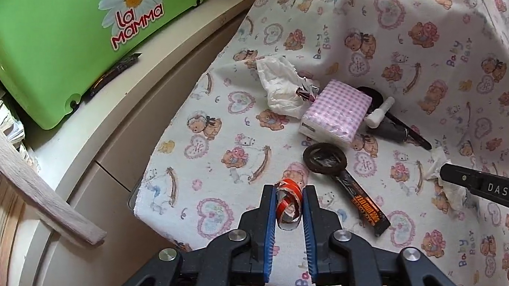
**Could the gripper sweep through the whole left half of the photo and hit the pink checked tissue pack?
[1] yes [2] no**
[2]

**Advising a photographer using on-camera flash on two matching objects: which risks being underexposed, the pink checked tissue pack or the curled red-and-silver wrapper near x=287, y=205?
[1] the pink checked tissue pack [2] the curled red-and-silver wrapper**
[1]

